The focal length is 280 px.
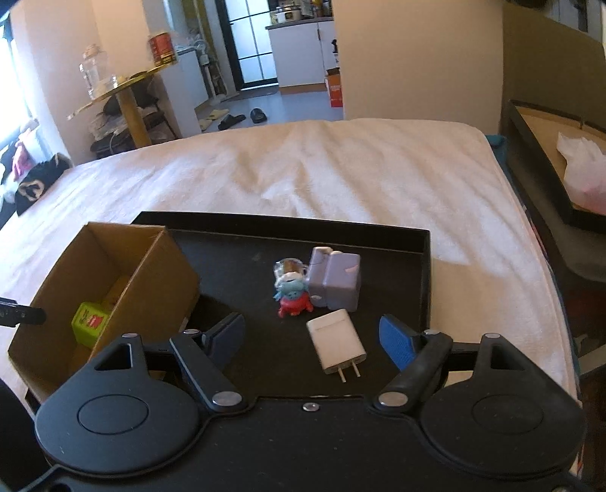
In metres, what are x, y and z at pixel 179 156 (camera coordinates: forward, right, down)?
(0.647, -0.342, -0.239)

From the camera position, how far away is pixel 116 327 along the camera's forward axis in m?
0.179

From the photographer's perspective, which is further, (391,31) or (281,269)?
(391,31)

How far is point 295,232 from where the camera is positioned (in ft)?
1.095

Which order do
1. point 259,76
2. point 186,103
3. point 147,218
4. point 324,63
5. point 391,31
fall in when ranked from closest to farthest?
1. point 147,218
2. point 391,31
3. point 186,103
4. point 324,63
5. point 259,76

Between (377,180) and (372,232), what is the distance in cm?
15.9

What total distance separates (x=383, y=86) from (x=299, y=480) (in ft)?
5.409

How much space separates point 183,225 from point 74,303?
7.79 inches

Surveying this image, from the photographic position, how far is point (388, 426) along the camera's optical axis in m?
0.048

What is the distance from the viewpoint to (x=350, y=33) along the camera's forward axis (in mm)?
1142

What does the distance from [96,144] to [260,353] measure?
1.903 meters

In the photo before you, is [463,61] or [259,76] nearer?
[463,61]

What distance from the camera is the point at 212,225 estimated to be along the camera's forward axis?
1.208 feet

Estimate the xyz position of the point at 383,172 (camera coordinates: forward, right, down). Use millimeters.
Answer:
(440, 117, -126)

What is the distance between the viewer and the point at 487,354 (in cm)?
7.0

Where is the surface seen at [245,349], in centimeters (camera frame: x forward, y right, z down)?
(25.4, -6.3, 9.6)

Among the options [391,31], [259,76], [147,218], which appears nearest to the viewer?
[147,218]

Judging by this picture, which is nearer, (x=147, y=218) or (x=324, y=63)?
(x=147, y=218)

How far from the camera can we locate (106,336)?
0.168m

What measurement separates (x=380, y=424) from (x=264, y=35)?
357.3 centimetres

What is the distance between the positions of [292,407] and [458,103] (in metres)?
1.719

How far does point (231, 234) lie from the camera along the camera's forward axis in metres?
0.367

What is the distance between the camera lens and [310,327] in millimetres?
240
